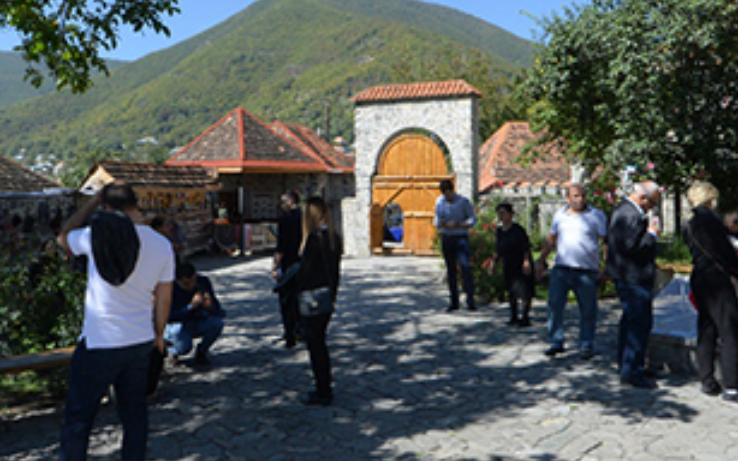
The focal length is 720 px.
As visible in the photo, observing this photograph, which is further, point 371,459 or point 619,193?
point 619,193

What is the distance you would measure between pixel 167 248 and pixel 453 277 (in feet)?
21.8

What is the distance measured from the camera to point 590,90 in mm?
12986

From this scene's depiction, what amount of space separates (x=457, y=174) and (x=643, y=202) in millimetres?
10957

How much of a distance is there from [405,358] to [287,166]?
1460cm

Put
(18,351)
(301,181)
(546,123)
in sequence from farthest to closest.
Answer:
(301,181), (546,123), (18,351)

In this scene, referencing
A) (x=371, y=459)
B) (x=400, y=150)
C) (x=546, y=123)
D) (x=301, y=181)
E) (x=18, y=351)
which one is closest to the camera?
(x=371, y=459)

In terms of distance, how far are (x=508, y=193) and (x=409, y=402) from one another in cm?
1174

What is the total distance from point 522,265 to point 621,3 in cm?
587

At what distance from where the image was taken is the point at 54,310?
688cm

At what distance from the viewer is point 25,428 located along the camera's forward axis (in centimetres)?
572

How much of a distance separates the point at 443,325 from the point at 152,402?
430 cm

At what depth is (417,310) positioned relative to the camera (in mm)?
10678

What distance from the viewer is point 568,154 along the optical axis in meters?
16.6

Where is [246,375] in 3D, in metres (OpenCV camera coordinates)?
(-1.21, 1.41, 7.18)

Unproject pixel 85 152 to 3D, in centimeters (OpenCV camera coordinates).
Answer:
(-2811, -785, 7055)

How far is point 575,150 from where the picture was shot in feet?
46.4

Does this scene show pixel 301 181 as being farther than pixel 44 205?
Yes

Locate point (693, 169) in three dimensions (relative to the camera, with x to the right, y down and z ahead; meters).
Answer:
(5.37, -1.04, 11.87)

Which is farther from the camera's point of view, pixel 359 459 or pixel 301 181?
pixel 301 181

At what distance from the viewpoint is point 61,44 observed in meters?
6.78

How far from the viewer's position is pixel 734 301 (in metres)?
5.90

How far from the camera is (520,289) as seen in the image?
30.6ft
